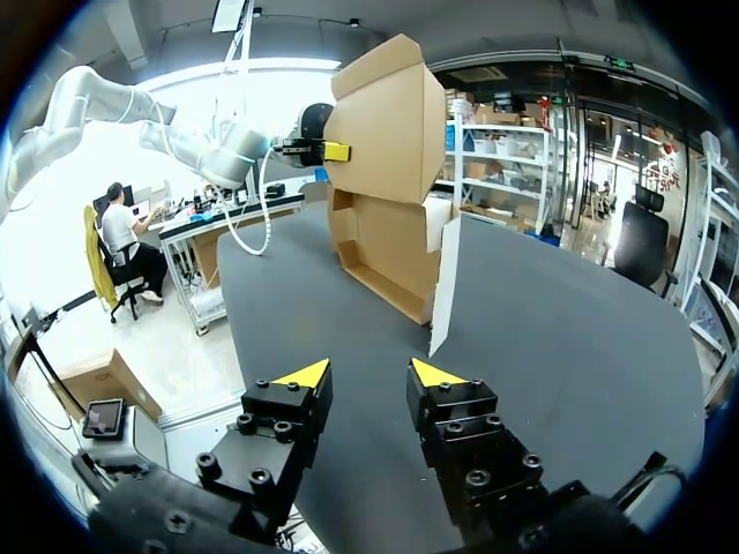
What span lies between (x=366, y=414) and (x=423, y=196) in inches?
7.46

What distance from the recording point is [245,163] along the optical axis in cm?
44.6

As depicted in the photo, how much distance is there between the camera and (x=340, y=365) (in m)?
0.222

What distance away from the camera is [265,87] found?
2.283 metres

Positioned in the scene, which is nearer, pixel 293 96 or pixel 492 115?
pixel 492 115

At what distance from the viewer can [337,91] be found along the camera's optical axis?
0.275m

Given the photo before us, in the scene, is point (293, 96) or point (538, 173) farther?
point (293, 96)

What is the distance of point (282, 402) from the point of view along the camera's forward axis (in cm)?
6.9

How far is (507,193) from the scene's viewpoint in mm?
2524

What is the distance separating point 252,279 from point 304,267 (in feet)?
0.318

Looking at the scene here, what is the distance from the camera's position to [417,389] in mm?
91

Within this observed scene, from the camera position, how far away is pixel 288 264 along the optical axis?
1.435 feet

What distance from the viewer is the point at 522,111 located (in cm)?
182.7

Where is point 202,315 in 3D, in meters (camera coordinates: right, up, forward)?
(-1.136, -0.258, 1.332)

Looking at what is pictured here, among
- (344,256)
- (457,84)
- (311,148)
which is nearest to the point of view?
(311,148)

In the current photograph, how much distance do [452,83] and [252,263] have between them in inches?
181.86

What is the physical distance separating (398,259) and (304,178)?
2762 mm

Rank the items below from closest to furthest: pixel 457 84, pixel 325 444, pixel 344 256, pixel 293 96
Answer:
pixel 325 444, pixel 344 256, pixel 293 96, pixel 457 84

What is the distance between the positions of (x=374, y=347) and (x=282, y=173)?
10.217 ft

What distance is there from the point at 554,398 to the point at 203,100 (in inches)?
144.97

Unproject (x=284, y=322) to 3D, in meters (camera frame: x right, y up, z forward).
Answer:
(-0.107, -0.056, 0.283)

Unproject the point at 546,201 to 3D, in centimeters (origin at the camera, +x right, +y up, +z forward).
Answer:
(186.2, 80.9, 201.4)
